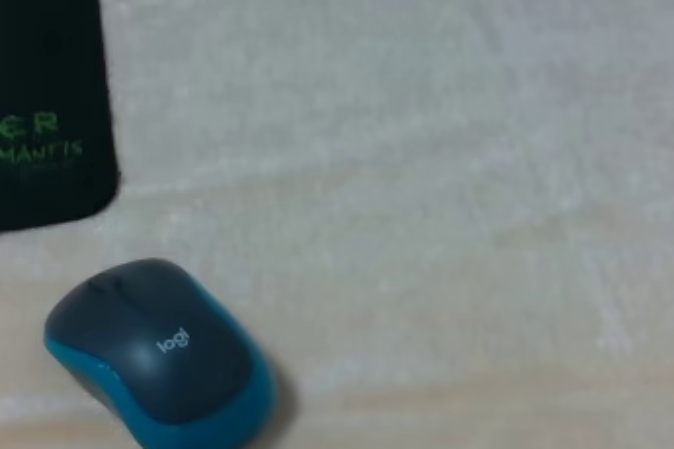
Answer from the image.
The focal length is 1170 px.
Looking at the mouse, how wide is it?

Something like 2.1 inches.

